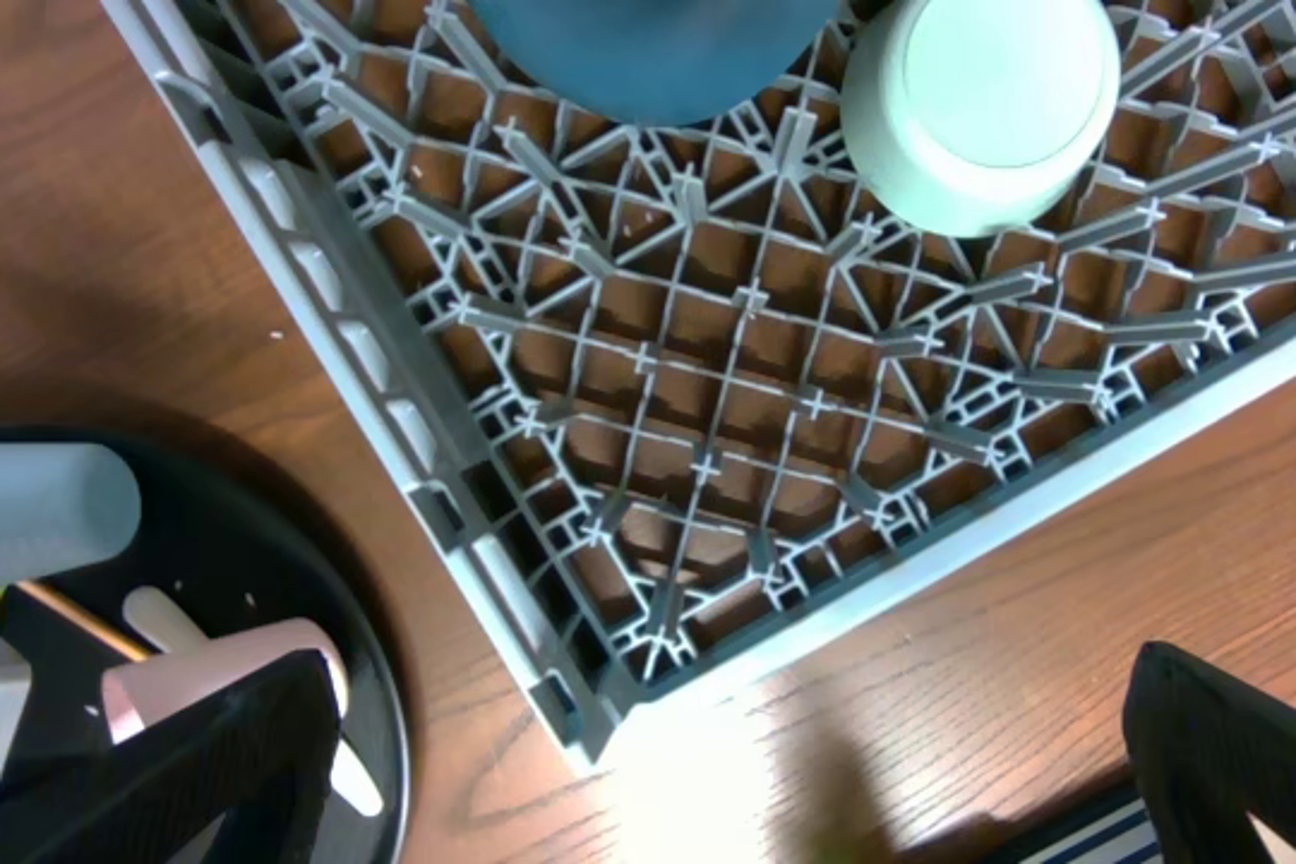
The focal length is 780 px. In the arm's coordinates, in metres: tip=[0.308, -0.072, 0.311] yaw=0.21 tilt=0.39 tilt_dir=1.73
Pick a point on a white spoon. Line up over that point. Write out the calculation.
White spoon: pixel (157, 620)
Where the gripper would land: (721, 471)
Offset right in the image ≈ -0.299 m
Offset up in the image ≈ -0.082 m
Image right, in the arm's axes = (cos(yaw), sin(yaw)) = (cos(0.21), sin(0.21)) = (0.978, 0.208)
Image up, in the arm's axes = (-sin(yaw), cos(yaw)) = (-0.208, 0.978)
Move = offset right × image right + offset up × image up = -0.299 × (0.978, 0.208) + (-0.082) × (-0.208, 0.978) = (-0.275, -0.142) m
New position = tip + move = (0.308, -0.072) + (-0.275, -0.142) = (0.033, -0.214) m
Distance to move = √((-0.275)² + (-0.142)²) = 0.309 m
Lined up before moving (within 0.02 m)? 0.309 ≥ 0.02, so no
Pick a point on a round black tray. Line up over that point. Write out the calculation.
Round black tray: pixel (222, 553)
Where the gripper would land: (721, 471)
Offset right in the image ≈ -0.266 m
Offset up in the image ≈ -0.047 m
Image right, in the arm's axes = (cos(yaw), sin(yaw)) = (cos(0.21), sin(0.21)) = (0.978, 0.208)
Image up, in the arm's axes = (-sin(yaw), cos(yaw)) = (-0.208, 0.978)
Move = offset right × image right + offset up × image up = -0.266 × (0.978, 0.208) + (-0.047) × (-0.208, 0.978) = (-0.250, -0.101) m
New position = tip + move = (0.308, -0.072) + (-0.250, -0.101) = (0.058, -0.173) m
Distance to move = √((-0.250)² + (-0.101)²) = 0.270 m
Lined up before moving (within 0.02 m)? 0.270 ≥ 0.02, so no
